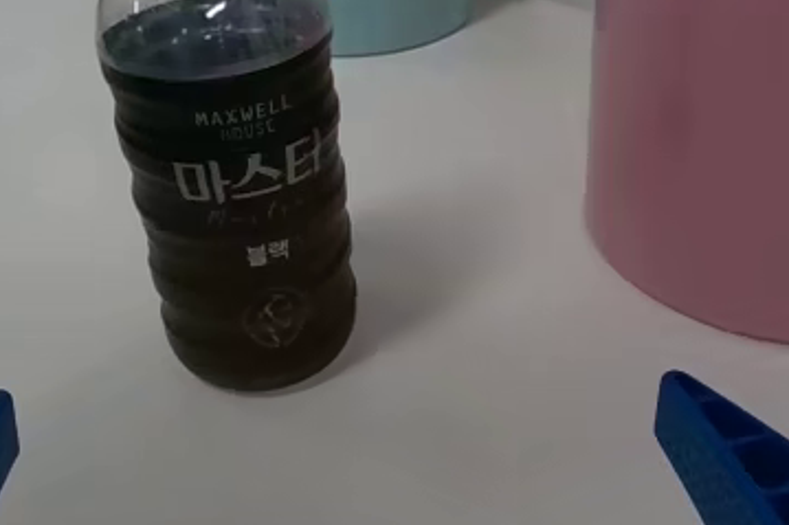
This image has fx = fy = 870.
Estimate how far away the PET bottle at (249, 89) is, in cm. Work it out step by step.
Physical size ≈ 6.4 cm
Edge pixels: (115, 113), (333, 74)
Size in pixels = √((333 − 115)² + (113 − 74)²) = 221 px
Distance from the camera = focal length × physical size ÷ size in pixels = 870 × 6.4 ÷ 221 = 25.2 cm
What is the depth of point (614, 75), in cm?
29.8
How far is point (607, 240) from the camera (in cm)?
33.1
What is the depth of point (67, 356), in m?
0.316
